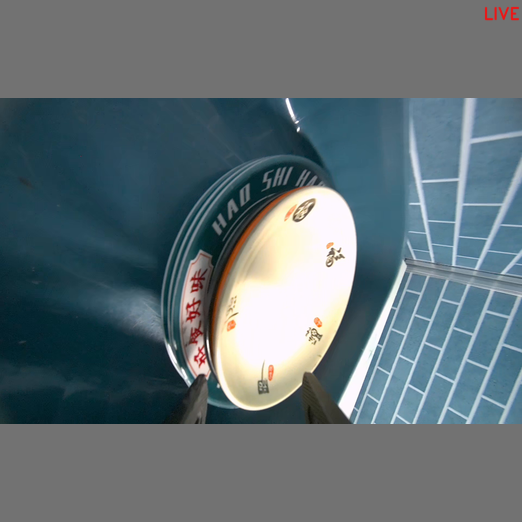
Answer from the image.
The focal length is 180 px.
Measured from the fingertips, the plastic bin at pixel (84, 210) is 4 inches away.
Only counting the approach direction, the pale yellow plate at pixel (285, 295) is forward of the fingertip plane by 2 inches.
